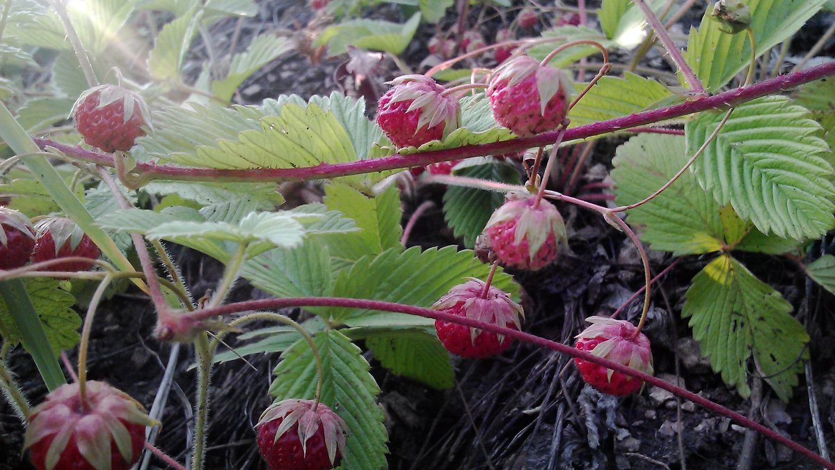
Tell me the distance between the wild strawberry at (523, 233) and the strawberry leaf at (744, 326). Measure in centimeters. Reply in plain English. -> The wild strawberry at (523, 233) and the strawberry leaf at (744, 326) are 6 cm apart.
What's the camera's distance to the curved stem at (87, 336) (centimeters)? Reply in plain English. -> The curved stem at (87, 336) has a depth from the camera of 9 cm.
